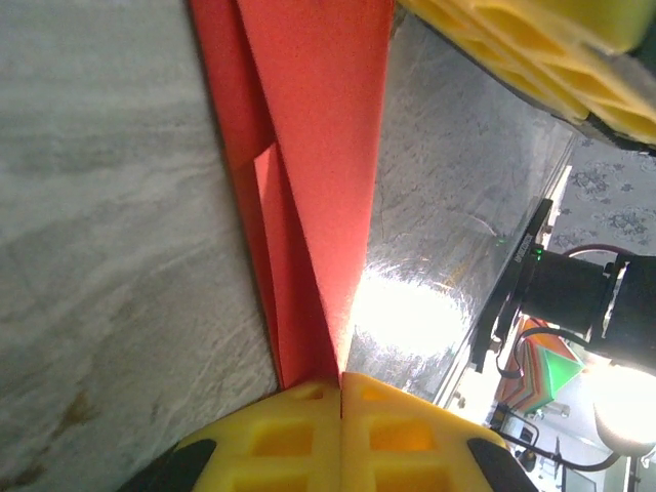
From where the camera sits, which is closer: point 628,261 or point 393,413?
point 393,413

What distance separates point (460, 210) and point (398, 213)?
0.062 meters

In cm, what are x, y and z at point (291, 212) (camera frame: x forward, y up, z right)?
(6.7, 0.6, -0.7)

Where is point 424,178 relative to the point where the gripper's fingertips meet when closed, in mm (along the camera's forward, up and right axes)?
(25, 55, 26)

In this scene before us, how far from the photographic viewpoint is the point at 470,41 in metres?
0.068

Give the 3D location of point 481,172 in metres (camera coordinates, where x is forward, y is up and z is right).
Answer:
(0.170, 0.031, 0.063)

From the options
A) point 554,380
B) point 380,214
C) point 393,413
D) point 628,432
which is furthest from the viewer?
point 628,432

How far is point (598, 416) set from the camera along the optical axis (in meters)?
0.788

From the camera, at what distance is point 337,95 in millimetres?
68

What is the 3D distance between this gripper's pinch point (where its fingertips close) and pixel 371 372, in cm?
3.9

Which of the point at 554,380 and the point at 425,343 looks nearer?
the point at 425,343

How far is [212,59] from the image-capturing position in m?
0.047

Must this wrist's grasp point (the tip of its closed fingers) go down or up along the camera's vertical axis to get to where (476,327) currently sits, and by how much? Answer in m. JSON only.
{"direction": "down", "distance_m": 0.024}

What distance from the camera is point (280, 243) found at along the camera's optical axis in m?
0.068

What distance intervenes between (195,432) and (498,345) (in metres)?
0.298

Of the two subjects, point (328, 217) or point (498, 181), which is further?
point (498, 181)

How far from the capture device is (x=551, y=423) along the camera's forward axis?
3214 millimetres

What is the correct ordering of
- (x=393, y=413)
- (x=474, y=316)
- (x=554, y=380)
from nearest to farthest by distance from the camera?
(x=393, y=413)
(x=474, y=316)
(x=554, y=380)

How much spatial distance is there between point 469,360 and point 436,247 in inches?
8.00

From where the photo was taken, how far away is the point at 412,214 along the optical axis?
0.118m

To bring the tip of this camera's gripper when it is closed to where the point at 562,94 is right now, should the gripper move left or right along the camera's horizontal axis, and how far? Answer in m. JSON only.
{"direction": "right", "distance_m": 0.034}

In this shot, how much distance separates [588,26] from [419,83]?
0.063 m

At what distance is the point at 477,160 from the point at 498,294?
0.181 meters

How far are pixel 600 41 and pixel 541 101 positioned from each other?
43 mm

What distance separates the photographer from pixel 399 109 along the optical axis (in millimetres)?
92

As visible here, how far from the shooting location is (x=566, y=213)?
642 millimetres

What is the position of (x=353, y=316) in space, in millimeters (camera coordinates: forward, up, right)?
(95, -16, 5)
